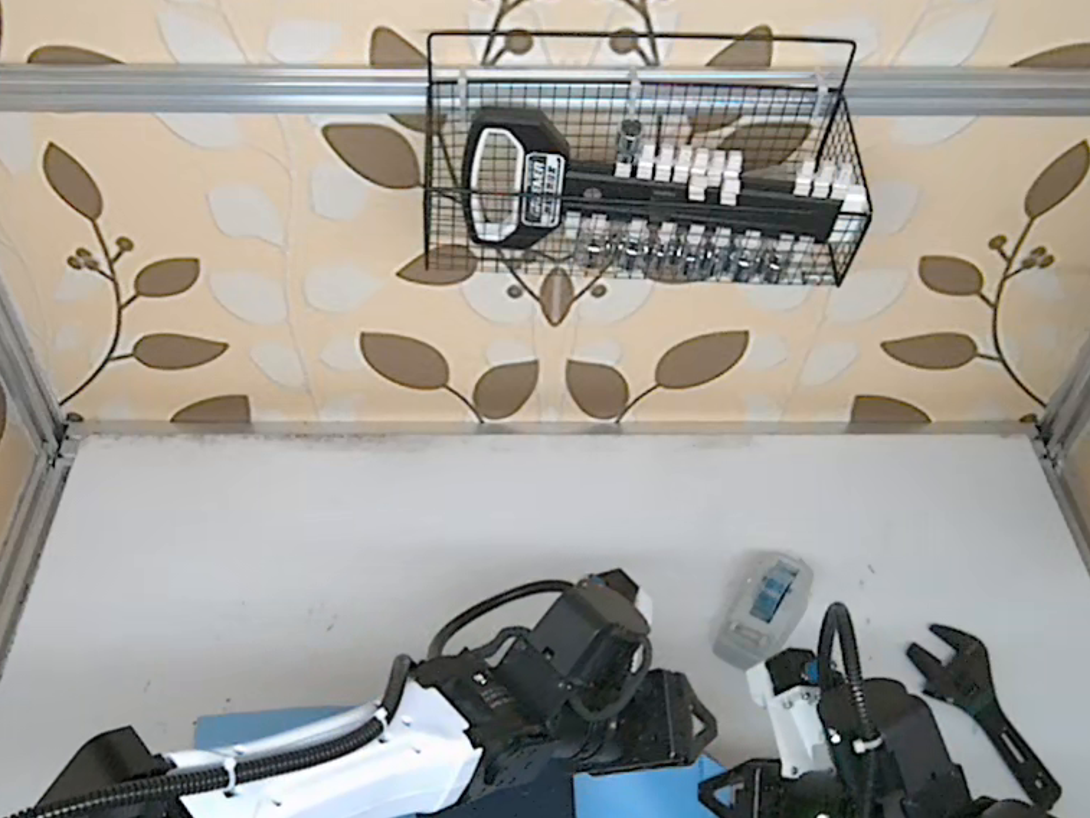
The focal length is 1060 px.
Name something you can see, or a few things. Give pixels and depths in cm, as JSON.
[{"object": "grey tape dispenser", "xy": [766, 592], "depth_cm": 102.1}, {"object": "black adjustable wrench", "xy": [965, 677], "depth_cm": 100.4}]
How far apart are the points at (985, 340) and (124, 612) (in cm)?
97.0
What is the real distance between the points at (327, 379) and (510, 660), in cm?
62.5
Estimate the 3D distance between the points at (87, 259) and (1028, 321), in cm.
100.0
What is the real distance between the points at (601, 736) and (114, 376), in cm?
77.2
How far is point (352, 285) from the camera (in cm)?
110.9
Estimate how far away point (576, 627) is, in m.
0.654
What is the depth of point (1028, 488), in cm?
119.4
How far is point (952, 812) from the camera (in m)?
0.651
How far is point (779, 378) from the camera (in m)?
1.206
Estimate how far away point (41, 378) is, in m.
1.213
